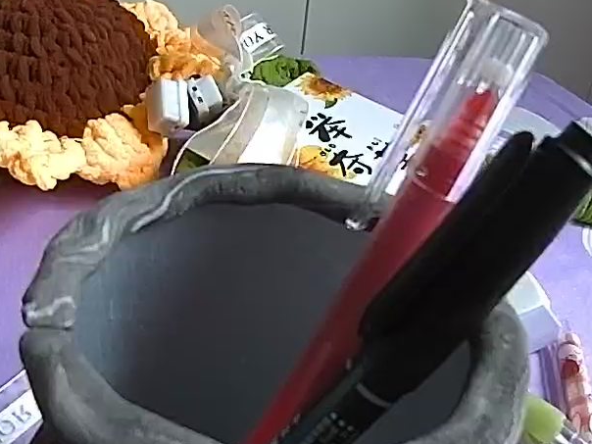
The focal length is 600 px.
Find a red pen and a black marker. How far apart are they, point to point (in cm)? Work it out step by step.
Red pen: at (420, 201), depth ≈ 8.9 cm
Black marker: at (468, 297), depth ≈ 7.8 cm
Gap in the image plane ≈ 1.5 cm
Depth gap = 8.9 - 7.8 = 1.1 cm
Total distance = √(gap in the image plane² + depth gap²) = √(1.5² + 1.1²) = 1.9 cm
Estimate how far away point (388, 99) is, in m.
0.418
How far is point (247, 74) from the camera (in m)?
0.322
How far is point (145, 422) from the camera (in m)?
0.062
